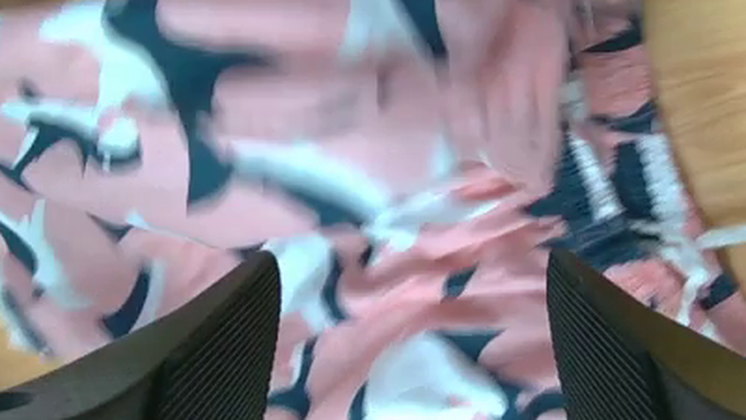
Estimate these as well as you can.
The gap between the jaw tips and the pink patterned garment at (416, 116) is about 10.3 cm.
